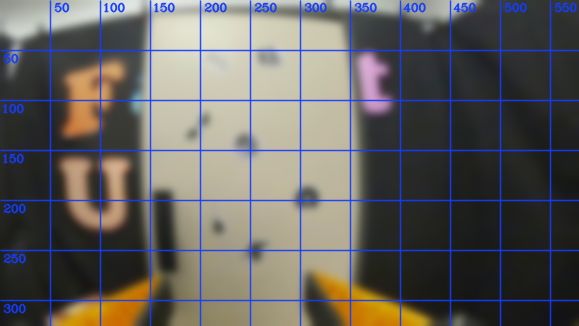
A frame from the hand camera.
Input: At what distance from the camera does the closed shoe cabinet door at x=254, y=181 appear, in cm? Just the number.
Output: 43.4
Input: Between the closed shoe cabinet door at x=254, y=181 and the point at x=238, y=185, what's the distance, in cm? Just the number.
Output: 2.5
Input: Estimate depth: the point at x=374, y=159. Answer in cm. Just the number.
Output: 101.2
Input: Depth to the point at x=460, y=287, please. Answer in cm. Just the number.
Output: 93.4
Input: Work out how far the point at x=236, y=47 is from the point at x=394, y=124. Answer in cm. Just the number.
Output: 76.2
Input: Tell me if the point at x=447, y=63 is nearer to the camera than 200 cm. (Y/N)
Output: Y
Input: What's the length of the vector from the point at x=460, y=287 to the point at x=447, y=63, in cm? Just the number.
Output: 104.5
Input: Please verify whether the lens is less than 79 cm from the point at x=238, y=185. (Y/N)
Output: Y
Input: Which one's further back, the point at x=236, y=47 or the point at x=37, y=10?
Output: point at x=37, y=10
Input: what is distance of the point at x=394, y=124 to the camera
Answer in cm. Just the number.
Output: 102.6
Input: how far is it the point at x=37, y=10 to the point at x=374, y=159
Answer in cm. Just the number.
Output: 191.3
